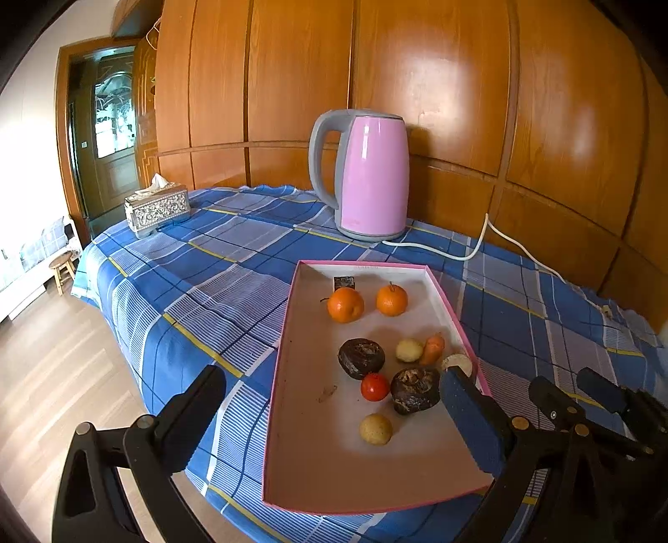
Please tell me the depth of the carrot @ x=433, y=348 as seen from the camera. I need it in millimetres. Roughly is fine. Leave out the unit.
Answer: 244
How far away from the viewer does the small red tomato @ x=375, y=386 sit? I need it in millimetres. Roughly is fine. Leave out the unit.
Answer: 204
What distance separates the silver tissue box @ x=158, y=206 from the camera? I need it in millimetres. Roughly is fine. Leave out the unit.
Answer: 503
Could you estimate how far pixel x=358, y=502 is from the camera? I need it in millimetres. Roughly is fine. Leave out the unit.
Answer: 140
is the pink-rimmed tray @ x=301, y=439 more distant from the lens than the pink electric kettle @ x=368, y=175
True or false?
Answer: False.
